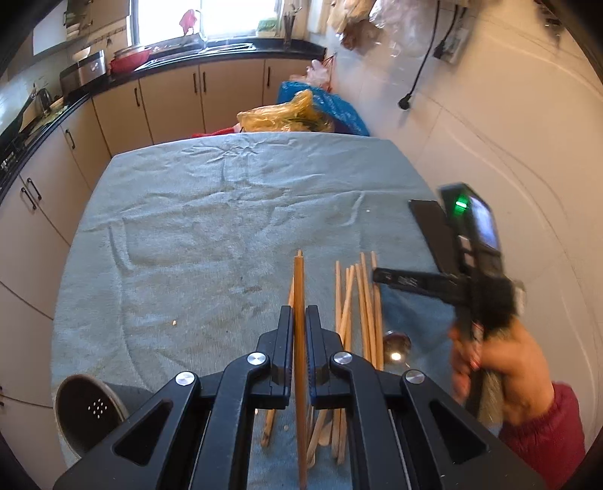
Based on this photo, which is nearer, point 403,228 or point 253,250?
point 253,250

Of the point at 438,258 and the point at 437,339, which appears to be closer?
the point at 437,339

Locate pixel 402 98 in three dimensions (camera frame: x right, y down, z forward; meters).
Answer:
(0.302, -0.451, 0.517)

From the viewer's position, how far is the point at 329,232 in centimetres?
32.9

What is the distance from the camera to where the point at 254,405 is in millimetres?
68

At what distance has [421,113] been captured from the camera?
1.656ft

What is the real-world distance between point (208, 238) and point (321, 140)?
0.339 m

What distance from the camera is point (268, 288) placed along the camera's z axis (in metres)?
0.269

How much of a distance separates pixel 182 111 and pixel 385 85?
1136 millimetres

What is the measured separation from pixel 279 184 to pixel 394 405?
13.86 inches

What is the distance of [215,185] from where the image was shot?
35.2 centimetres

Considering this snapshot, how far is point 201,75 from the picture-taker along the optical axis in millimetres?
920

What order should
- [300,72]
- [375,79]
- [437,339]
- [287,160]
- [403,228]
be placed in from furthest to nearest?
[300,72] → [375,79] → [287,160] → [403,228] → [437,339]

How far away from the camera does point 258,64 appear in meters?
0.956

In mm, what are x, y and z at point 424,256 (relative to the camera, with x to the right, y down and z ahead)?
(199, 6, 332)

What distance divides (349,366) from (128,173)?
1.617 ft

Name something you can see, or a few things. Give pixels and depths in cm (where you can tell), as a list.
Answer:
- towel-covered table (211, 234): 30.0 cm
- dark perforated utensil cup (89, 409)
- metal spoon (396, 344): 23.4 cm

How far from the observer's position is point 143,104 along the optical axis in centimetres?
92.4
